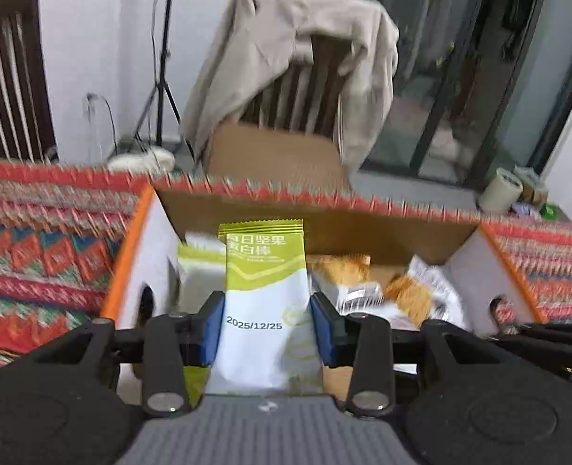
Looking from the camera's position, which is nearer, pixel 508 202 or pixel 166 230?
pixel 166 230

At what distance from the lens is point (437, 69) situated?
1.749 metres

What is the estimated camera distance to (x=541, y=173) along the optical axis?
2.118 meters

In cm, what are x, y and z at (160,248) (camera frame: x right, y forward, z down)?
(-9.4, 25.2, 1.2)

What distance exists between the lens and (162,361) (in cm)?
7.6

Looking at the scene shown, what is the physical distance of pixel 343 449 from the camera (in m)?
0.048

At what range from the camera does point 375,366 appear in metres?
0.074

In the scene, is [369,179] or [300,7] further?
[369,179]

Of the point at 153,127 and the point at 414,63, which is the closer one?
the point at 153,127

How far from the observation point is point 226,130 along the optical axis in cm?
94.7

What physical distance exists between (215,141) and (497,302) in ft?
2.589

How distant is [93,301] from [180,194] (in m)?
0.112

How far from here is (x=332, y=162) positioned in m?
0.962

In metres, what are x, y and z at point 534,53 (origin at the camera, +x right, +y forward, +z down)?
(1.574, 1.565, -1.077)

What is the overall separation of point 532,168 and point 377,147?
128.5 cm

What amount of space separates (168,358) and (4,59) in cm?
82.8

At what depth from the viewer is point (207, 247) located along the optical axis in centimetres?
29.1
